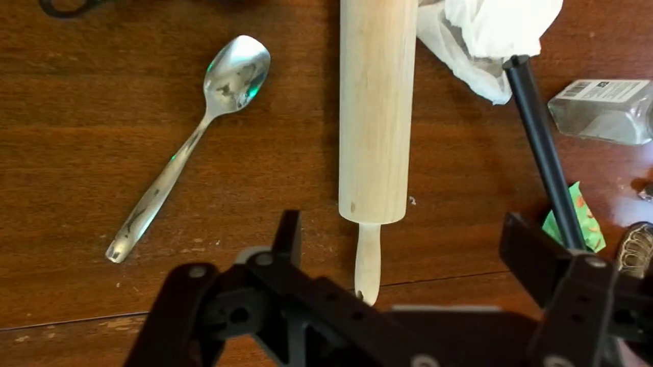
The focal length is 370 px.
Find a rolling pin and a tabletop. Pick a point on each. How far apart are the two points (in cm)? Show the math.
Rolling pin: pixel (375, 142), depth ≈ 27.8 cm
Tabletop: pixel (92, 168), depth ≈ 28.5 cm
Offset across the image ≈ 21.5 cm
Depth offset = 28.5 - 27.8 = 0.7 cm
Distance = sqrt(offset across the image^2 + depth offset^2) = sqrt(21.5^2 + 0.7^2) = 21.5 cm
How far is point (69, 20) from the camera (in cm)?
25.7
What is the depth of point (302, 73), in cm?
30.7
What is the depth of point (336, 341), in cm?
8.0
